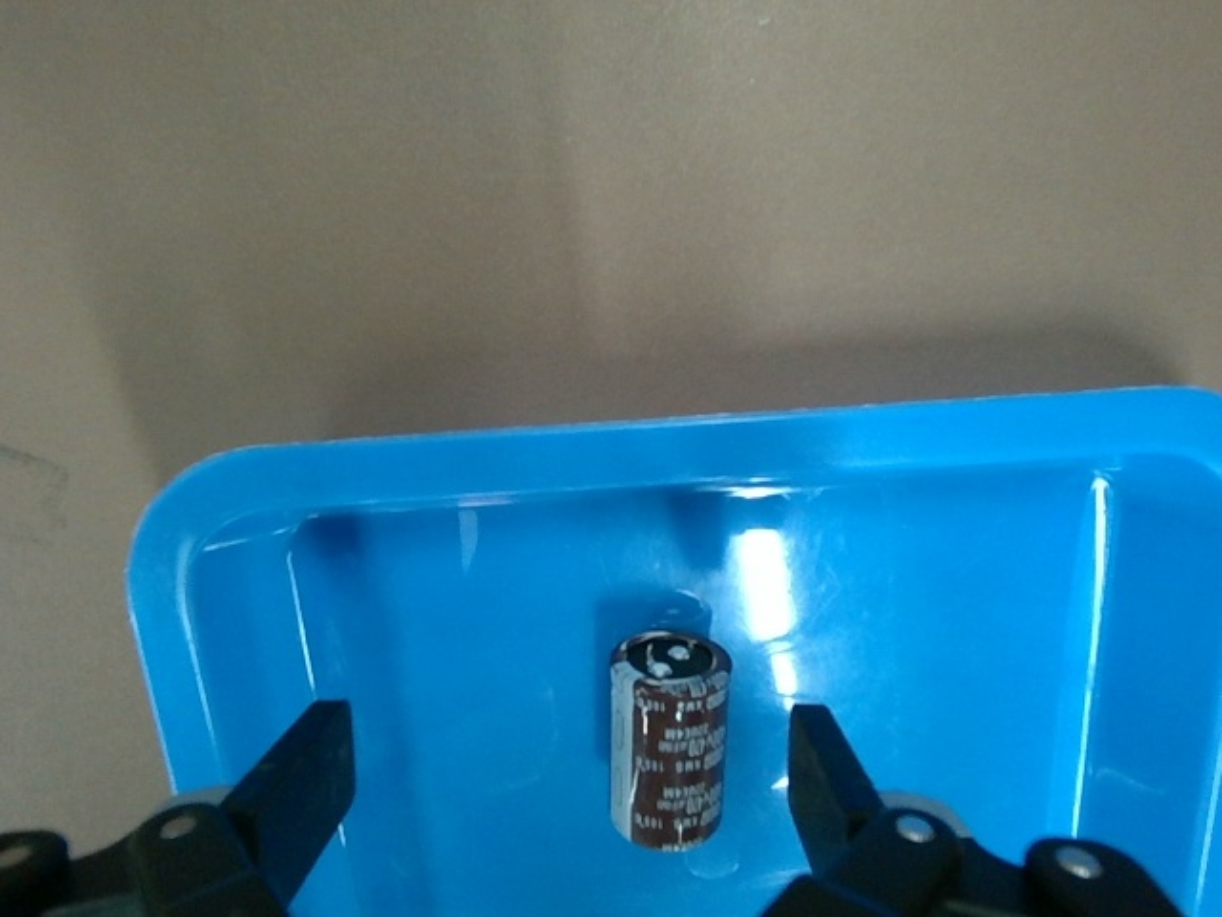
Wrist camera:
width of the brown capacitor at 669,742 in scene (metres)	0.027
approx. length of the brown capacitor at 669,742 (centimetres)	5.3
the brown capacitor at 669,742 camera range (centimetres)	17.2
